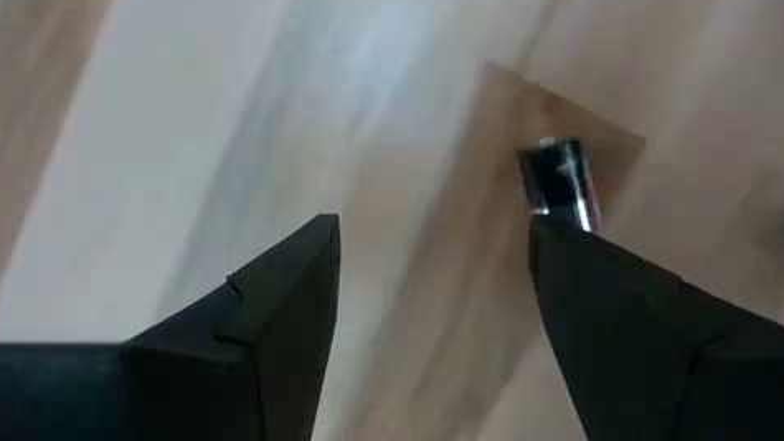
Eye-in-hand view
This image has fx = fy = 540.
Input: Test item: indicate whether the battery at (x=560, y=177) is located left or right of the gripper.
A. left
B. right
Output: B.
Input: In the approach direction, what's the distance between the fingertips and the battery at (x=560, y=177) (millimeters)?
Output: 9 millimeters
